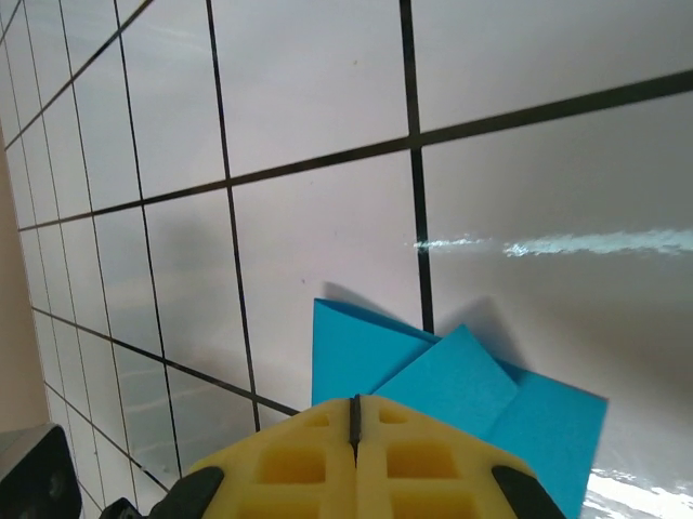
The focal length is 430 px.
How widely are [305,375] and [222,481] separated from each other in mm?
112

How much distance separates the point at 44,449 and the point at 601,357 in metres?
0.187

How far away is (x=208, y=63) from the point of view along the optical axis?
18.8cm

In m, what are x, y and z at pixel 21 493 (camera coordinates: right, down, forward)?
(-0.108, 0.077, 0.142)

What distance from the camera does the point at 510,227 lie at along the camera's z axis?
10.6 cm

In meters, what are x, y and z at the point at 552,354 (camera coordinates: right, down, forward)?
(0.050, 0.022, 0.103)

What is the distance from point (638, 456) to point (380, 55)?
12.2cm

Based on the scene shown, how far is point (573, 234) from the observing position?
0.096 meters

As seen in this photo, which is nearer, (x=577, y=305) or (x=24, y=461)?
(x=577, y=305)

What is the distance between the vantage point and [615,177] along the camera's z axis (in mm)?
89

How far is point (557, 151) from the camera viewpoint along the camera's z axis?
0.316ft

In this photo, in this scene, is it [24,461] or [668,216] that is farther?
[24,461]

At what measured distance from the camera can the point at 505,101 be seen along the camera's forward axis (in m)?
0.103

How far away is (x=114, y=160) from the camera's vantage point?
0.921 feet

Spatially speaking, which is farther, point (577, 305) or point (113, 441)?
point (113, 441)

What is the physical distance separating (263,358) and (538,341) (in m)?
0.122

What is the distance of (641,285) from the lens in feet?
0.291
